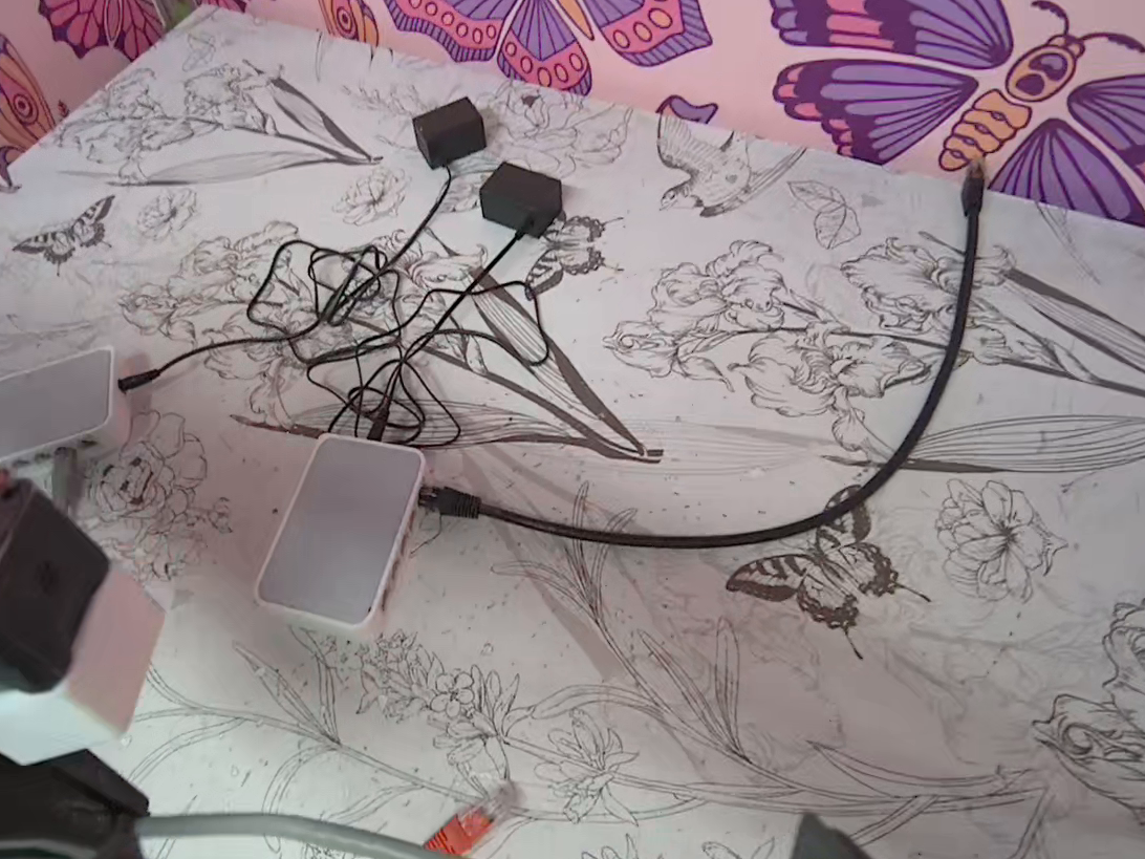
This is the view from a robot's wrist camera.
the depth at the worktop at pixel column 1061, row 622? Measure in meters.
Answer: about 0.331m
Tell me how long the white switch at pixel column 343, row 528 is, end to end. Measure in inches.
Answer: about 4.1in
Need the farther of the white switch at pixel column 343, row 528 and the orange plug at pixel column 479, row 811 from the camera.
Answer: the white switch
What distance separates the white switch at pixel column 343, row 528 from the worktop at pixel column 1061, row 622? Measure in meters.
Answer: about 0.351m
